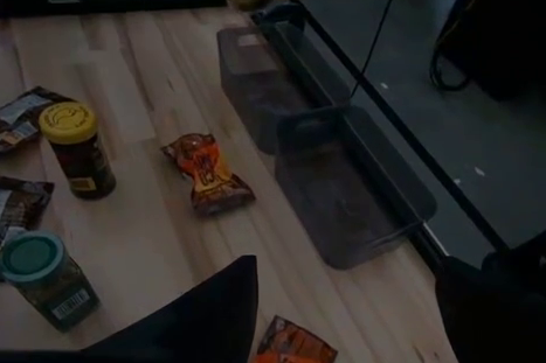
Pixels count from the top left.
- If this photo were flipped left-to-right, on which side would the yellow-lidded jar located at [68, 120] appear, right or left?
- Right.
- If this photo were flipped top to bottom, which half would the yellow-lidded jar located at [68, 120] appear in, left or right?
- Left.
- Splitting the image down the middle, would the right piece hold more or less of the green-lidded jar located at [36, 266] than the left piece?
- Less.
